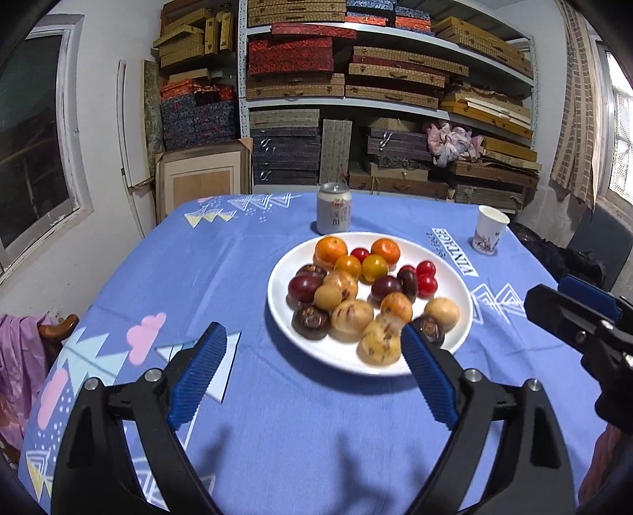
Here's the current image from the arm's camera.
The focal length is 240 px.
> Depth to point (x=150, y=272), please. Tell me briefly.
Relative to the camera, point (x=150, y=272) sits at a depth of 357 millimetres.
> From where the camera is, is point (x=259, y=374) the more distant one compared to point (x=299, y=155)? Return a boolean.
False
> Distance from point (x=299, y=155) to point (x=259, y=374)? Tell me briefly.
Going straight from point (x=259, y=374) to point (x=299, y=155) covers 1304 millimetres.
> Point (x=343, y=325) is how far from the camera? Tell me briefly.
Along the camera's viewing axis, point (x=343, y=325) is 238 millimetres out.
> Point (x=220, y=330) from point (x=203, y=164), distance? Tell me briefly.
The segment joining point (x=220, y=330) and point (x=203, y=164) has a length of 1400 millimetres.
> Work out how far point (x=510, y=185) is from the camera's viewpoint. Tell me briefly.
The distance between the lens and point (x=510, y=185) is 1149 millimetres.
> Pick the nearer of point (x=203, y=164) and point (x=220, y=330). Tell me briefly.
For point (x=203, y=164) versus point (x=220, y=330), closer to the camera is point (x=220, y=330).
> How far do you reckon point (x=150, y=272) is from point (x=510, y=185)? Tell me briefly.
The vector from point (x=150, y=272) to point (x=510, y=185) has a length of 1842 millimetres.
